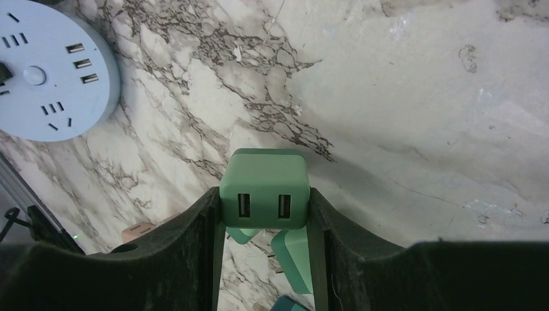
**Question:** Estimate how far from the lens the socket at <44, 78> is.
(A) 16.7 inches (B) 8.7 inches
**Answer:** (B) 8.7 inches

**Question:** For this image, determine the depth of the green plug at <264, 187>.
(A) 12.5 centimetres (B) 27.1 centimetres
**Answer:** (A) 12.5 centimetres

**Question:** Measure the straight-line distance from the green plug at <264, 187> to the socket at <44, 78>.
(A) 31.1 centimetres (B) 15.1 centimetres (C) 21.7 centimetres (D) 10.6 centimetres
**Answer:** (C) 21.7 centimetres

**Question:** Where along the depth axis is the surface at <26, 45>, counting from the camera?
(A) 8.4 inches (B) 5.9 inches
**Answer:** (A) 8.4 inches

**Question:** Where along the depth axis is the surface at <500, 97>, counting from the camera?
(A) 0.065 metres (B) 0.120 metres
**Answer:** (B) 0.120 metres

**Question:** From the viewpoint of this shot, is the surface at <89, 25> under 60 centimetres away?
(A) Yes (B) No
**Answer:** (A) Yes

